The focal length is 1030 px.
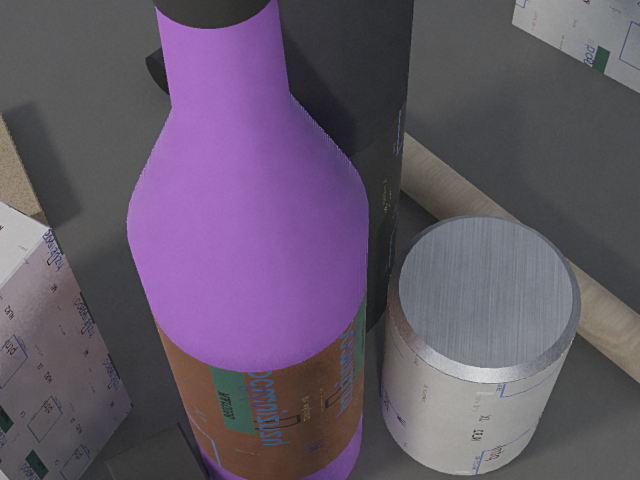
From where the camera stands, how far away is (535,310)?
1.269ft

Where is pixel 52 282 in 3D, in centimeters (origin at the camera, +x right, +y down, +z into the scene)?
(-9.6, 1.5, 37.0)

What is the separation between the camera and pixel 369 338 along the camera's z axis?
0.504 meters

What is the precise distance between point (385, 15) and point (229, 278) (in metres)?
0.098

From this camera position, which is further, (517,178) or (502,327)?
(517,178)

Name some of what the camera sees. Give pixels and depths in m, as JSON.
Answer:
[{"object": "can", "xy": [474, 341], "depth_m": 0.381}]

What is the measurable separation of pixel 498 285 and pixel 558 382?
11.8 cm

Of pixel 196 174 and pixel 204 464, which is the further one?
pixel 204 464

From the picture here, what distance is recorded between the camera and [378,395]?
1.602ft

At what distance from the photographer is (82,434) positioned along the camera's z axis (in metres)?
0.451

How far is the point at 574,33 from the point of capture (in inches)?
22.92

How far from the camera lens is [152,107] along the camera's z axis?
584 millimetres

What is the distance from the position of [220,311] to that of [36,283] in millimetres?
92

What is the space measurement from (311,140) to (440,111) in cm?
30.2

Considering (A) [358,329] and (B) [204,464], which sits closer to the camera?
(A) [358,329]

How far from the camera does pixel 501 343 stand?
1.246 feet

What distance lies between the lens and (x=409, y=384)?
409mm

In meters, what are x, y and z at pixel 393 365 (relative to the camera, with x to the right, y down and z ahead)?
(0.030, 0.051, 0.416)
